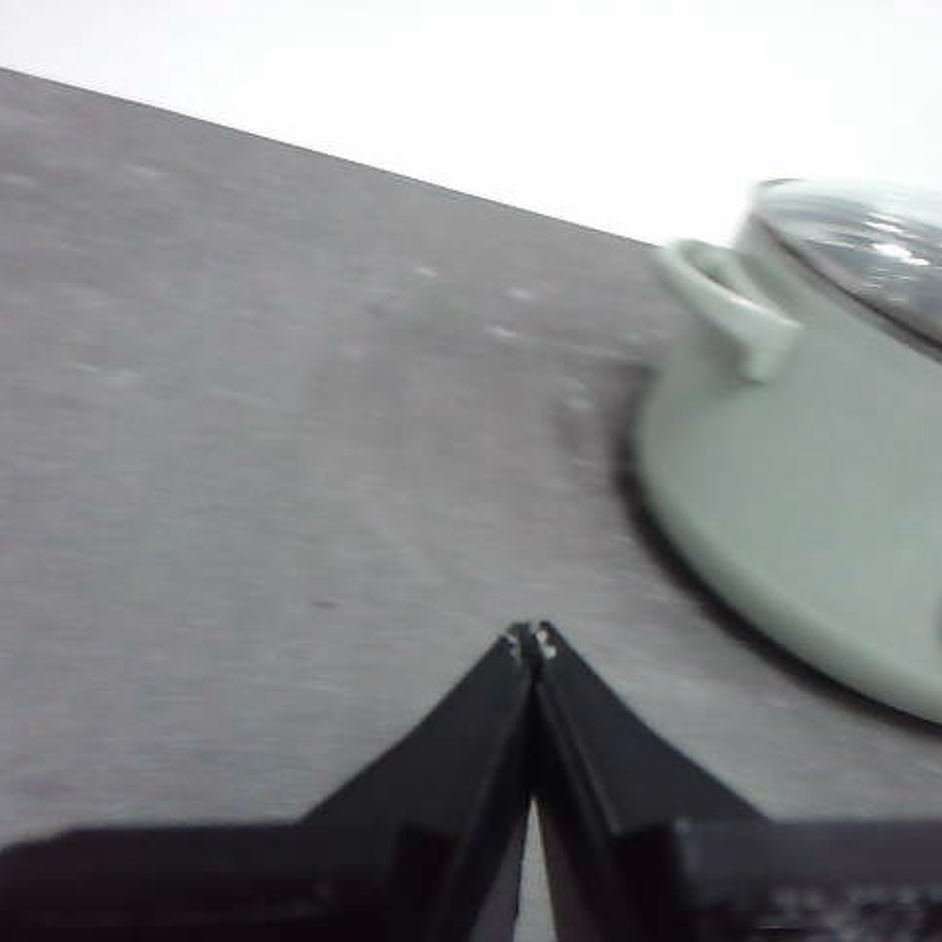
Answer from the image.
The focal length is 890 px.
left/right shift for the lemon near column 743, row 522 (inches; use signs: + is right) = not in the image
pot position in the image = column 870, row 491
